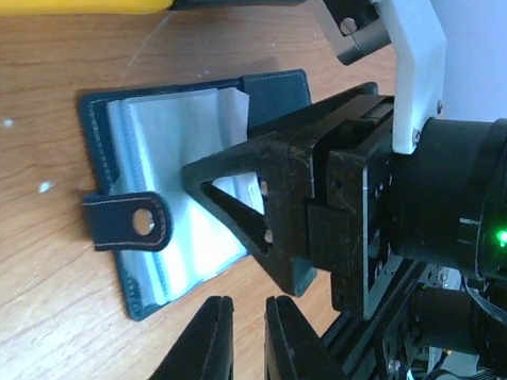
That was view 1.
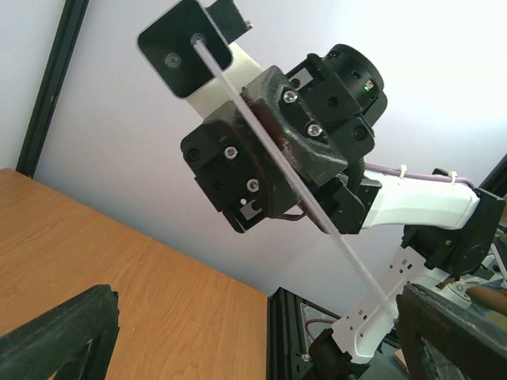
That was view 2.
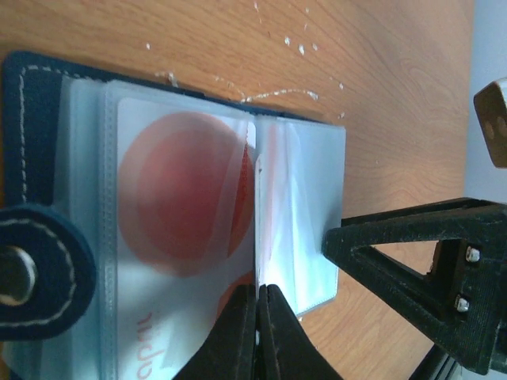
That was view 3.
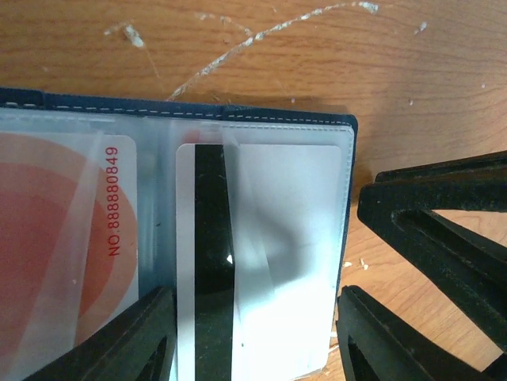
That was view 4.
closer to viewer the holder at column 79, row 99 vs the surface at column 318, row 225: The holder at column 79, row 99.
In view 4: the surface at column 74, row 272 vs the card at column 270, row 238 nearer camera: The surface at column 74, row 272.
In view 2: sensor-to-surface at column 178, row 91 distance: 18 cm.
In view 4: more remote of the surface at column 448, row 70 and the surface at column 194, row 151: The surface at column 448, row 70.
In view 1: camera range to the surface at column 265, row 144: 15 cm.
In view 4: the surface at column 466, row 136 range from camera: 17 cm.
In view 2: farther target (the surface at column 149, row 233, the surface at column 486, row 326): The surface at column 149, row 233.
